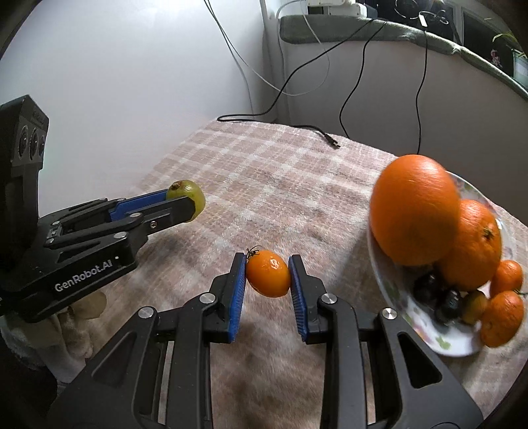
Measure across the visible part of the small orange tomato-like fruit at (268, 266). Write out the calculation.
Physical size ≈ 2.8 cm
Edges: (268, 249), (268, 297)
Apparent size = 297 − 249 = 48 px
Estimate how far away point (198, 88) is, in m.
0.33
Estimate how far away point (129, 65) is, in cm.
19.8
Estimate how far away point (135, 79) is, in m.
0.22
